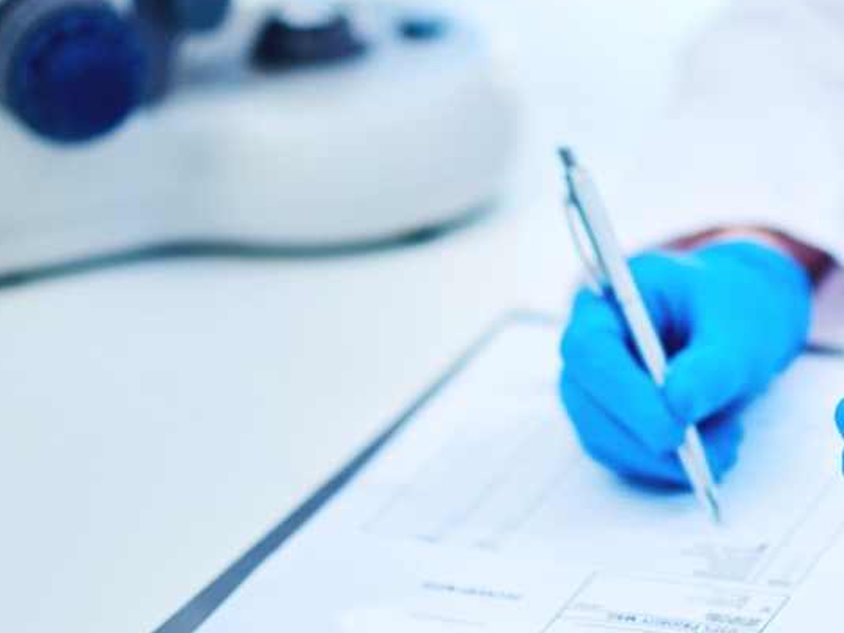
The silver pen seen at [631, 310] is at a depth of 83.6 centimetres.
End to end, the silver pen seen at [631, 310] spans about 14.8 centimetres.
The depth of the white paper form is 80.6 centimetres.
